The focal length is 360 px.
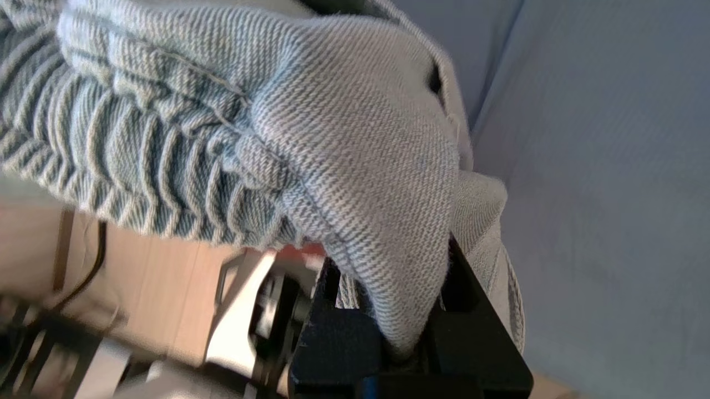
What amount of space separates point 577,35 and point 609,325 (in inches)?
11.99

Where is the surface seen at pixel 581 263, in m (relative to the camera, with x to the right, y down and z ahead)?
(0.241, 0.066, 0.378)

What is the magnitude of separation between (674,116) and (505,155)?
150mm

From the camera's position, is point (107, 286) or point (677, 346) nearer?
point (677, 346)

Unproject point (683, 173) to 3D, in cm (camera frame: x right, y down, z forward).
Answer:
(30.8, -2.7, 33.1)

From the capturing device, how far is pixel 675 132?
12.89 inches

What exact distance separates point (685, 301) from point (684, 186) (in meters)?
0.118

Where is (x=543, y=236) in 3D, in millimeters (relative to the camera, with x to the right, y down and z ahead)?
(205, 38, 387)

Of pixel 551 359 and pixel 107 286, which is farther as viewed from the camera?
pixel 107 286

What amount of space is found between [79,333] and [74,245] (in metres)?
1.455

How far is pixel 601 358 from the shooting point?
39.3 cm

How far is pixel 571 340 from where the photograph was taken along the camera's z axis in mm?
400

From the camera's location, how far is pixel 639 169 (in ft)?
1.126

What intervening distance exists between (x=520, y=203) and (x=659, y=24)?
201 millimetres

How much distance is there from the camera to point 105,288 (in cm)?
159.2

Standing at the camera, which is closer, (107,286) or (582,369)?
(582,369)

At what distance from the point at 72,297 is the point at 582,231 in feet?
6.723

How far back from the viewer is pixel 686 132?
12.77 inches

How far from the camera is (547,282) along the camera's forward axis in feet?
1.297

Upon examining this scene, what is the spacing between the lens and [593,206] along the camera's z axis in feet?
1.193

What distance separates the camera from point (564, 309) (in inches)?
15.54
